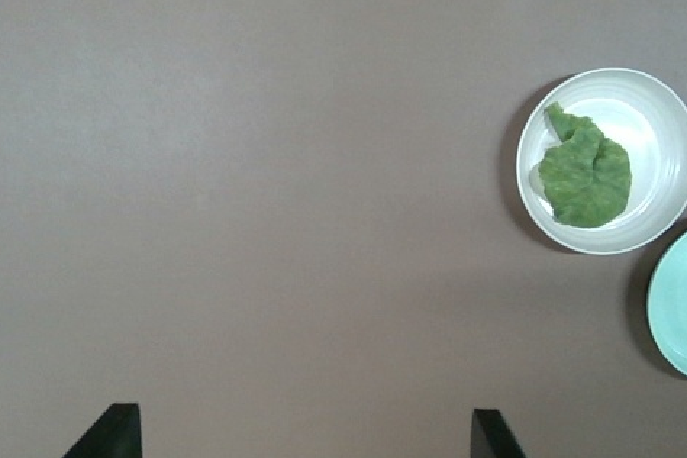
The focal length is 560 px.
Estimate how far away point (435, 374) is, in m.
0.64
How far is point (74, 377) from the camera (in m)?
0.63
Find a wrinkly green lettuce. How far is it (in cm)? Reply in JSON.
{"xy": [584, 173], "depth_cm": 59.5}
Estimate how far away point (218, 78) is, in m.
0.60
